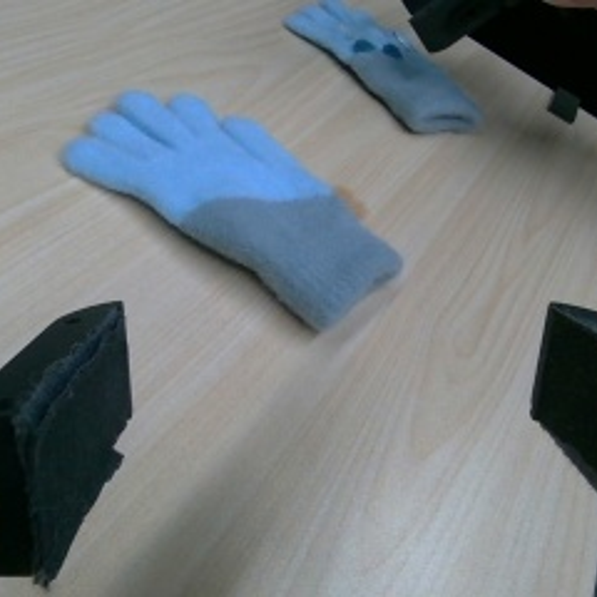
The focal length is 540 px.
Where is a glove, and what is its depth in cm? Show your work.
Pixel: (200, 165)
Opposite edges: (109, 112), (379, 285)
Size in the image = sqrt((379 - 109)^2 + (285 - 112)^2) = 321 px
Real size ≈ 13.0 cm
Distance = focal length * real size / size in the image = 540 * 13.0 / 321 = 21.9 cm
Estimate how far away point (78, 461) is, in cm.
7.6
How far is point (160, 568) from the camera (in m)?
0.13
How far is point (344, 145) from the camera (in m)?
0.27
